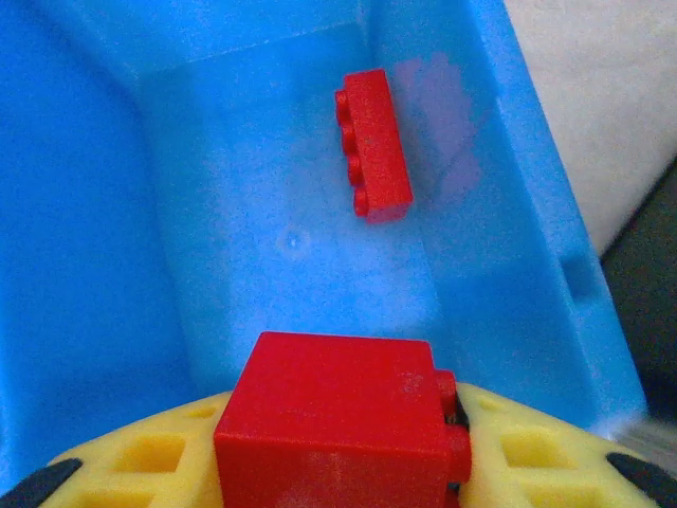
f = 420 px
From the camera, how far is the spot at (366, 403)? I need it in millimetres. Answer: 66 mm
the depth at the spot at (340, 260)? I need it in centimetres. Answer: 20.7 cm
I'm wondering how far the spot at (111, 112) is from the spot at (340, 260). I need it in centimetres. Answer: 12.7 cm
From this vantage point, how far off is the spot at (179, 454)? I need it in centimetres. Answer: 6.7 cm
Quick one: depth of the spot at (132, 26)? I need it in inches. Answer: 7.8 in
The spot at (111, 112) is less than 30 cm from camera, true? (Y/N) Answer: Y
